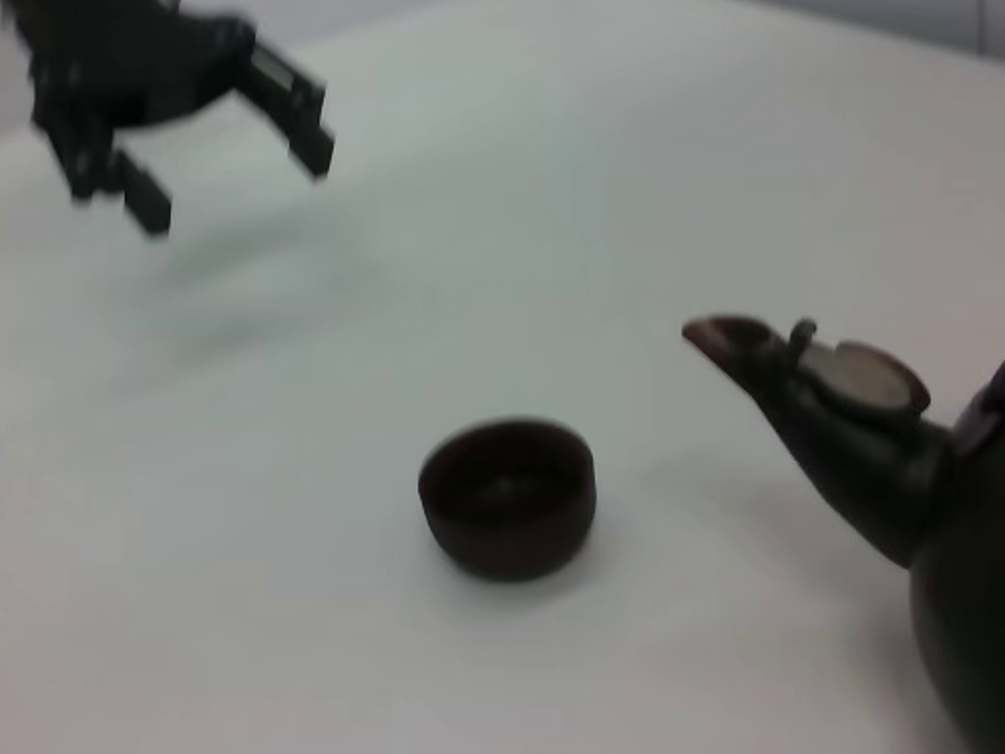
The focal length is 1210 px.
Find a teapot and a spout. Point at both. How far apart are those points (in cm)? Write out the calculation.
Teapot: pixel (941, 497), depth ≈ 26.5 cm
Spout: pixel (839, 407), depth ≈ 28.5 cm
Offset across the image ≈ 2.3 cm
Depth offset = 28.5 − 26.5 = 2.0 cm
Total distance = √(offset across the image² + depth offset²) = √(2.3² + 2.0²) = 3.0 cm
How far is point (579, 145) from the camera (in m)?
0.62
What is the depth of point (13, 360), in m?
0.52
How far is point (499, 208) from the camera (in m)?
0.57
